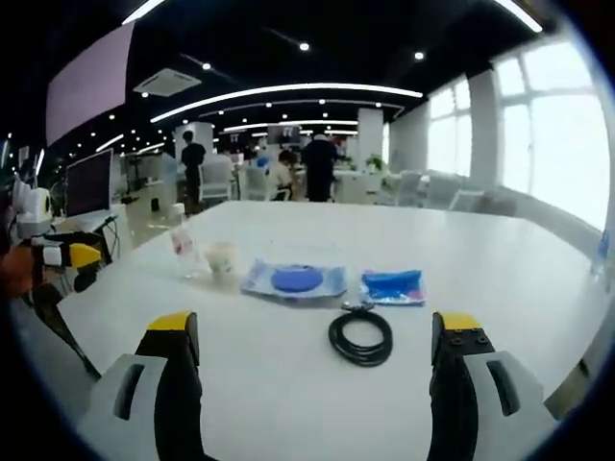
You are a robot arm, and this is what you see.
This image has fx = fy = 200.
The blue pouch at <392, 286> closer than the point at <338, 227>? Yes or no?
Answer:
yes
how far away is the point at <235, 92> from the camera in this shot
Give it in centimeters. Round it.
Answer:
346
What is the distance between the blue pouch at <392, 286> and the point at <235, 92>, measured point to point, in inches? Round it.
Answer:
183
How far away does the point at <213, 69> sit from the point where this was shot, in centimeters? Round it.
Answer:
252
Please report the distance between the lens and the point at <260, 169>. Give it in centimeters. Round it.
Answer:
259
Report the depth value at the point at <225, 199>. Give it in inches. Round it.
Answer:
109
